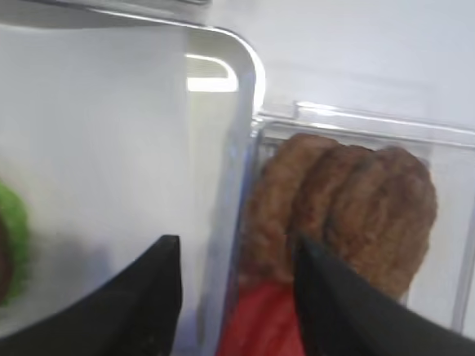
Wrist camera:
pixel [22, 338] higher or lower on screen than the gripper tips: lower
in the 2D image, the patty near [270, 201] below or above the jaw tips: above
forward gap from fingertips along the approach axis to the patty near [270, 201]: 8.5 centimetres
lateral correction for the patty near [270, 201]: 1.6 centimetres to the right
